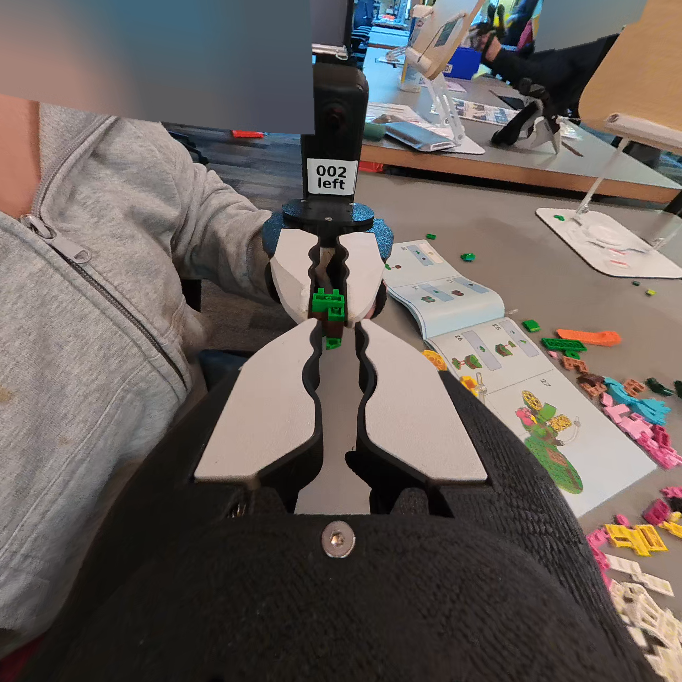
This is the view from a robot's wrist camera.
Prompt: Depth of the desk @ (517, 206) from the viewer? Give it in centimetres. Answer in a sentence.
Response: Along the camera's viewing axis, the desk @ (517, 206) is 60.0 centimetres out.

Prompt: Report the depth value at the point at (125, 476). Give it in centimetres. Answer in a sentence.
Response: The z-distance from the camera to the point at (125, 476) is 21.0 centimetres.

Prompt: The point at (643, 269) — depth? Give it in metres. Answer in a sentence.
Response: In this image, the depth of the point at (643, 269) is roughly 0.472 metres.

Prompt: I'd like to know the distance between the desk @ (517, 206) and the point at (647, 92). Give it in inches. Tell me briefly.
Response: Straight-line distance, the desk @ (517, 206) to the point at (647, 92): 8.4 inches.

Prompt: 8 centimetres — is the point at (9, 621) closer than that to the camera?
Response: nope

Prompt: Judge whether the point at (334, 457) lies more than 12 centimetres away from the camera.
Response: yep

